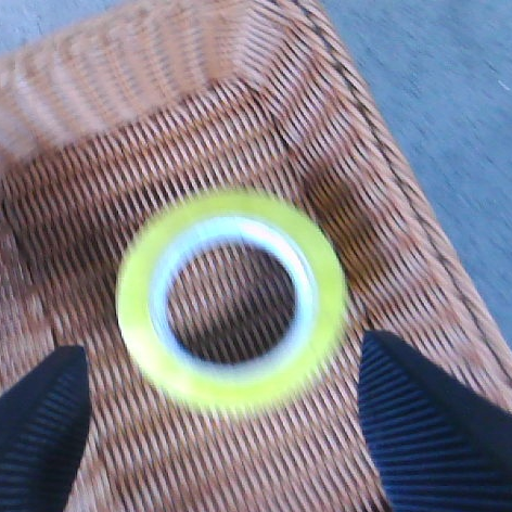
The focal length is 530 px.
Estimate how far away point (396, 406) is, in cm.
10.0
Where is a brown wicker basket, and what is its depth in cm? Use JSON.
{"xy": [30, 165], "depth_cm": 33.5}
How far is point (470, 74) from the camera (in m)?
0.36
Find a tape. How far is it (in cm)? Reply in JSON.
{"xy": [216, 219], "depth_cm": 28.3}
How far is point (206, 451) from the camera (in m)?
0.30
